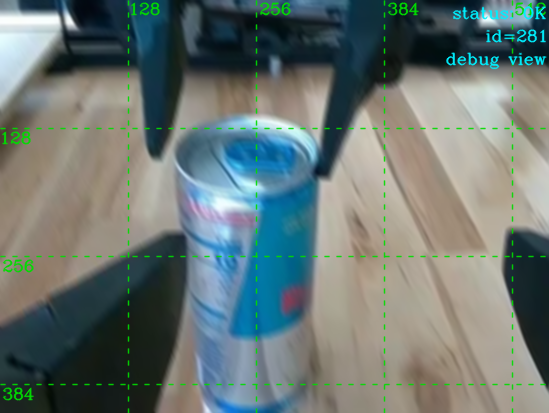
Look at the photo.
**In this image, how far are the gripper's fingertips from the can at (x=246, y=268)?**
About 9.0 cm straight-line.

